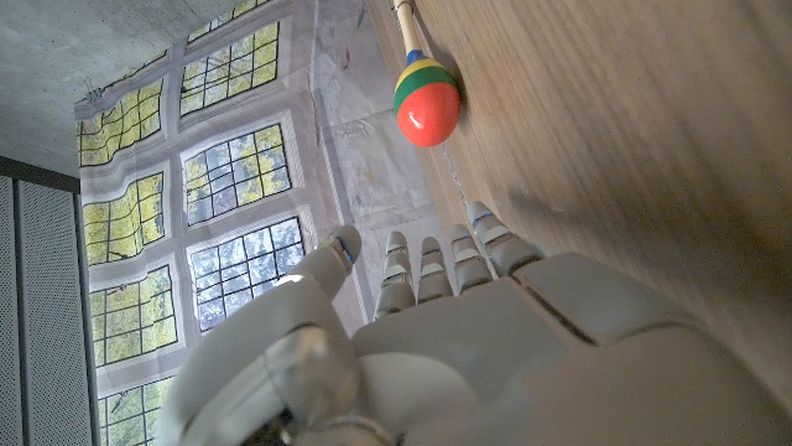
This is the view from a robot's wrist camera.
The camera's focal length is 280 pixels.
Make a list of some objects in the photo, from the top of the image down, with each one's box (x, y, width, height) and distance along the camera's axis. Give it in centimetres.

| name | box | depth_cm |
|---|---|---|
| colorful maraca | [394, 0, 66, 147] | 21.9 |
| printed window curtain | [75, 0, 368, 445] | 67.9 |

